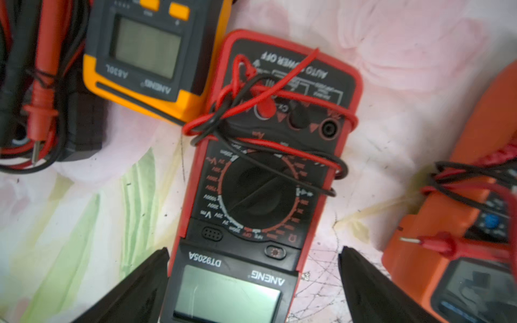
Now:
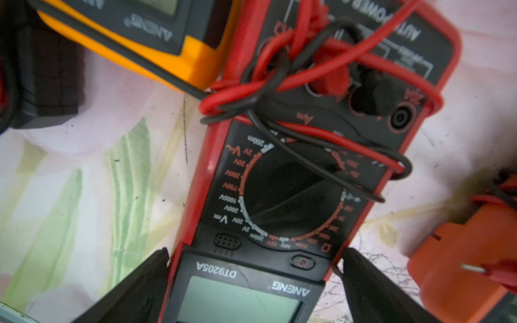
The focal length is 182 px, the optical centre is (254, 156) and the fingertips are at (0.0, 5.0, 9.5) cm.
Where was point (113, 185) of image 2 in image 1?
[124, 206]
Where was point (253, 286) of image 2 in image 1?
[235, 275]
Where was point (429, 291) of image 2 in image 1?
[397, 276]
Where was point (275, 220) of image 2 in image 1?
[247, 214]
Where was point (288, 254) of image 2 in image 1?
[262, 245]
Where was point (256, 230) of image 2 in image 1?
[233, 223]
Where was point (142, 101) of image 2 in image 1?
[150, 135]
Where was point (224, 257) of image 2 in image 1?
[210, 248]
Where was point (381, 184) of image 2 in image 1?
[328, 181]
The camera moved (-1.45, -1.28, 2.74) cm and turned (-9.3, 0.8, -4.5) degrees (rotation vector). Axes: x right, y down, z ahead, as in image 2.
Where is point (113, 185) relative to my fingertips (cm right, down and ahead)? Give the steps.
In image 1: (124, 206)
Lens distortion: small, but non-square pixels can throw off triangulation
Depth by eye ≈ 11.8 cm
Right of the camera = (x − centre x) × depth ÷ focal length = (113 − 254) × 11.8 ÷ 182 = -9.1 cm
Down from the camera = (y − centre y) × depth ÷ focal length = (185 − 156) × 11.8 ÷ 182 = 1.9 cm
From the fingertips = (right, down, depth) − fingertips = (-9.1, 1.9, 11.8) − (0.0, 5.0, 9.5) = (-9.1, -3.1, 2.3) cm
Between the fingers? no
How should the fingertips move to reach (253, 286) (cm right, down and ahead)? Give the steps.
In image 1: (235, 275)
Lens distortion: small
Without the rotation = (235, 275) rotated by (9.3, -0.8, 4.5) degrees = (227, 235)
Shift in y = 235 − 286 = -51 px
Pixels from centre = 235 − 156 = 79 px
Depth = (focal length × move down − pixels from centre × move ahead) ÷ shift = (182 × (-1.28) − 79 × 2.74) ÷ (-51) = (-232.96 − 216.46) ÷ (-51) = -449.42 ÷ (-51) = 8.8 cm
Right of the camera ≈ -0.1 cm
Down from the camera ≈ 5.9 cm
From the fingertips = (right, down, depth) − fingertips = (-0.1, 5.9, 8.8) − (0.0, 5.0, 9.5) = (-0.1, 0.9, -0.7) cm
Between the fingers? yes
